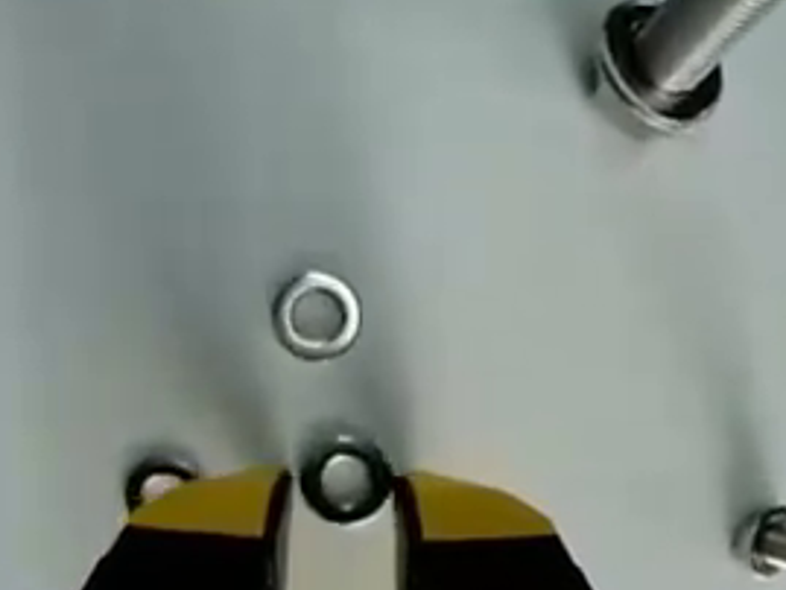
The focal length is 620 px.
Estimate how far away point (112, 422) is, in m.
0.13
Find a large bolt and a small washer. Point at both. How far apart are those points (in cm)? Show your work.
Large bolt: pixel (658, 51), depth ≈ 12.4 cm
Small washer: pixel (314, 284), depth ≈ 13.5 cm
Gap across the image ≈ 9.5 cm
Depth gap = 13.5 - 12.4 = 1.1 cm
Distance = √(gap across the image² + depth gap²) = √(9.5² + 1.1²) = 9.6 cm
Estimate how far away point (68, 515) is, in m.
0.12
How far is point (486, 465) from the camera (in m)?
0.12
